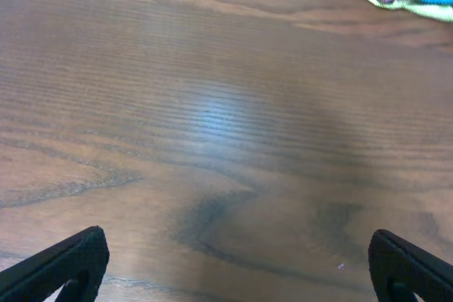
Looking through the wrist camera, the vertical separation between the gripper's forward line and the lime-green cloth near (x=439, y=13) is 0.085 m up.
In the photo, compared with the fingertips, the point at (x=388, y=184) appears higher.
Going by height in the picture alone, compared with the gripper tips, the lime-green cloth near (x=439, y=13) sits higher.
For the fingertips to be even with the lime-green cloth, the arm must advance 0.262 m.
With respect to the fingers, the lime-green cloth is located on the right.
